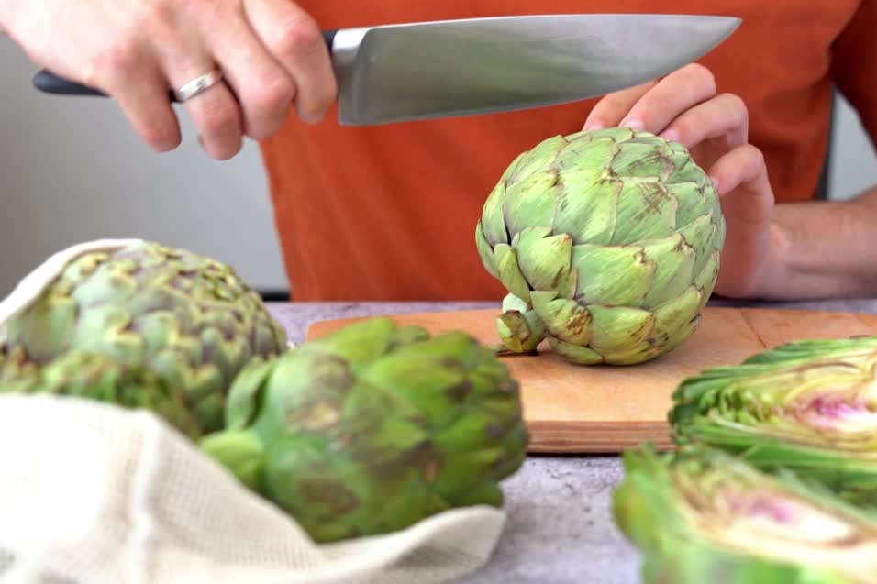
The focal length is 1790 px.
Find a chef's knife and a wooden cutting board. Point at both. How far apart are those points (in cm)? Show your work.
Chef's knife: pixel (497, 60), depth: about 85.1 cm
Wooden cutting board: pixel (636, 387), depth: about 77.4 cm
Offset across the image: about 16.2 cm
Depth offset = 85.1 - 77.4 = 7.7 cm
Straight-line distance = sqrt(offset across the image^2 + depth offset^2) = sqrt(16.2^2 + 7.7^2) = 17.9 cm
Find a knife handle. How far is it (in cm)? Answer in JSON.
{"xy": [80, 89], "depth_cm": 80.5}
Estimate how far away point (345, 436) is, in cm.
58.1
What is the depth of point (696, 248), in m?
0.797
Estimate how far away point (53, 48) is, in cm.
80.2
